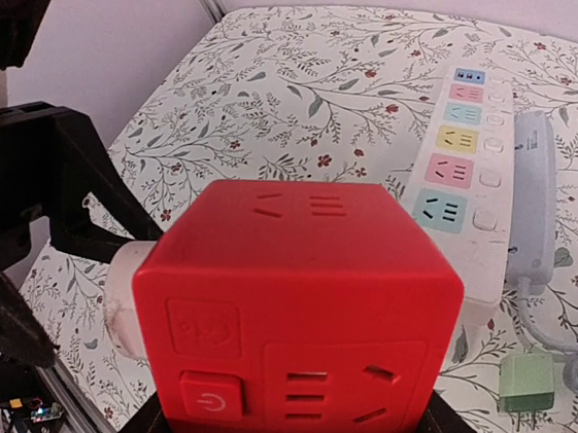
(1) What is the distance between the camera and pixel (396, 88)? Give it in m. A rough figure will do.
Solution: Close to 0.40 m.
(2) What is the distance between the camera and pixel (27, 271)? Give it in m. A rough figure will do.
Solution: Close to 0.50 m.
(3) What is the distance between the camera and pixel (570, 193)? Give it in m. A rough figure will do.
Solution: Close to 0.27 m.
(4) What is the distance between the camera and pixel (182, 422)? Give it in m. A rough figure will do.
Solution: Close to 0.07 m.
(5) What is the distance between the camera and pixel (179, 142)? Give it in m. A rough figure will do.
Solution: Close to 0.49 m.
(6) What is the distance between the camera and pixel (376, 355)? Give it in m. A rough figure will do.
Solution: Close to 0.06 m.
